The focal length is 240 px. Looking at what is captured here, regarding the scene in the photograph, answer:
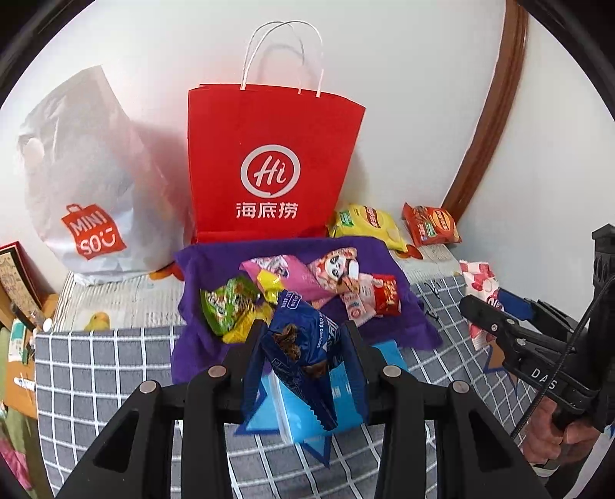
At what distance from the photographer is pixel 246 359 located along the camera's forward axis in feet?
0.28

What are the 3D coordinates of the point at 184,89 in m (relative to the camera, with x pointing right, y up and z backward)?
(-0.187, 0.279, -0.257)

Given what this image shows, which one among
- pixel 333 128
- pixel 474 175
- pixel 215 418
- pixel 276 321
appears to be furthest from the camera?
pixel 474 175

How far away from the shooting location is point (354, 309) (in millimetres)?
322

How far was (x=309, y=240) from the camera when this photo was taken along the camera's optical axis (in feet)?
1.34

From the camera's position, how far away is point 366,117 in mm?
391

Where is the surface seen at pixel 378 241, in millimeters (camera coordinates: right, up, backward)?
(144, 49, -441)

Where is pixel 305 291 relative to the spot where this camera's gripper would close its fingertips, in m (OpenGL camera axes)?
(0.002, 0.003, -0.178)

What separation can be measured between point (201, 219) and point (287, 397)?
0.28 m

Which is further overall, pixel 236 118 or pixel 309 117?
pixel 309 117

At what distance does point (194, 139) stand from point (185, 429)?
29.8 centimetres

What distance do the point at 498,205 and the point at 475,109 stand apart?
28.0 cm

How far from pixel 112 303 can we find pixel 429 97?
73.2 cm

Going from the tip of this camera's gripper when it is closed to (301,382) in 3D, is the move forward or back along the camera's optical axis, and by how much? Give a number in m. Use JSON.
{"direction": "back", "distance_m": 0.029}

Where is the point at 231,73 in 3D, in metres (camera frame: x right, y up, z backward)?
(-0.114, 0.305, -0.265)

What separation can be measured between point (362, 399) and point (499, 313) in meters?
0.13

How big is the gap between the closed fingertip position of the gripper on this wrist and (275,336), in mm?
26

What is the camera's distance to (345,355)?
0.340 ft

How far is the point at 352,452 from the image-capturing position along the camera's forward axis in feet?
0.70

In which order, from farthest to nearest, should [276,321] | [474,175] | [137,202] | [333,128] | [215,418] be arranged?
[474,175] → [333,128] → [137,202] → [276,321] → [215,418]

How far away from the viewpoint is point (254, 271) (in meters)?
0.31

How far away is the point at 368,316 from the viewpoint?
306 millimetres

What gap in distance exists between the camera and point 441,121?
425 millimetres

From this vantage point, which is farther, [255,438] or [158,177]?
[158,177]

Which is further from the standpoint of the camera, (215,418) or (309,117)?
(309,117)

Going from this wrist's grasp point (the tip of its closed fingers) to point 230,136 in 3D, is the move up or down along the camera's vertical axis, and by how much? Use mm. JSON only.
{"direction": "up", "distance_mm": 199}

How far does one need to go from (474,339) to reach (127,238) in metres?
0.40
